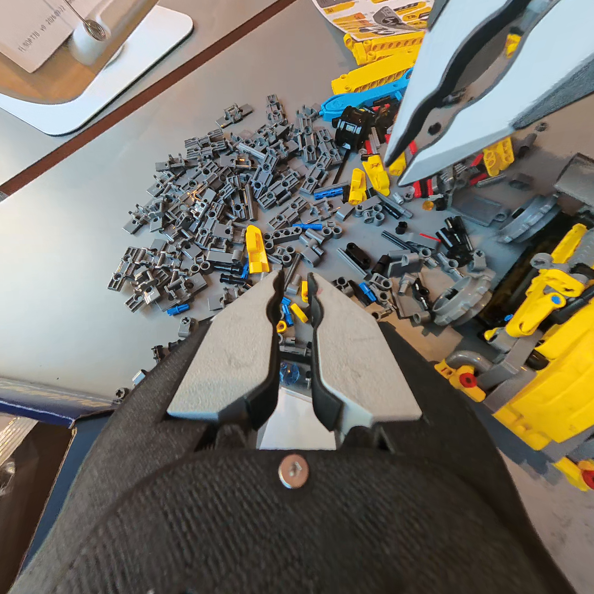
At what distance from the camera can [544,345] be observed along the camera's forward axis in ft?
0.41

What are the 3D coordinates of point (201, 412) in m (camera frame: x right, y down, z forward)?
(-0.025, 0.030, 0.064)

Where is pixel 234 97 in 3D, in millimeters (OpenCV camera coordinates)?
(-66, -211, 263)

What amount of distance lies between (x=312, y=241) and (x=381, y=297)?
0.07 metres

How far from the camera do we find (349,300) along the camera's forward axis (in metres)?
0.11

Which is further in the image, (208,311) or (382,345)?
(208,311)

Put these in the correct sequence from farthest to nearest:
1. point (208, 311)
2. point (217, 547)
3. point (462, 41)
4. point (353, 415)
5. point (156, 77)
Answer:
point (156, 77)
point (208, 311)
point (462, 41)
point (353, 415)
point (217, 547)

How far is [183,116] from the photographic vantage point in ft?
0.85

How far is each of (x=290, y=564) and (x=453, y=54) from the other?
0.639 feet

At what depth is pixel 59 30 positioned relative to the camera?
176 millimetres

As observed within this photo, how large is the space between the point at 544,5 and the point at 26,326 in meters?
0.42

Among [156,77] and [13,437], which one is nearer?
[13,437]

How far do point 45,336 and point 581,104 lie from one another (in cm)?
49.6

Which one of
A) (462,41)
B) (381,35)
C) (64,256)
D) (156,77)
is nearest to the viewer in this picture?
(462,41)

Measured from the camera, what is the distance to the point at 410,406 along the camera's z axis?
6.6 cm

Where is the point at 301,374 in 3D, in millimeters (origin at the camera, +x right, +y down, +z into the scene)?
(3, 51, 165)

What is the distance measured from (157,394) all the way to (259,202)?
17.6 cm

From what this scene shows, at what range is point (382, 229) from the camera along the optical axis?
0.657 ft

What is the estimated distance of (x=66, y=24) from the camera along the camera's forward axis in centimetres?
17.8

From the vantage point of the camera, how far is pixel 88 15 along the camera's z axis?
179 millimetres

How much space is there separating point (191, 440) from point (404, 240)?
192mm

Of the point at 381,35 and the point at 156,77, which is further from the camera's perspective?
the point at 156,77

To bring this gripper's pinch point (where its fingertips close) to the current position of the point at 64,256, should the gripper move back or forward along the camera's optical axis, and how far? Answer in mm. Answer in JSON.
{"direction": "forward", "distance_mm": 60}

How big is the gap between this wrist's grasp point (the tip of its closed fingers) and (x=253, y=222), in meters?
0.08

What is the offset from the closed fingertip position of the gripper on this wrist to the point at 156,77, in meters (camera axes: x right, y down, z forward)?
(-0.159, -0.234, 0.130)

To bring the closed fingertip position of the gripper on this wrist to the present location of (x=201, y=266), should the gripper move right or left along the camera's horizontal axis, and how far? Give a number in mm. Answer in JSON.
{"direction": "left", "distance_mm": 73}

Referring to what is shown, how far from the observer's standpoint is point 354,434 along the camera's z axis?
59 millimetres
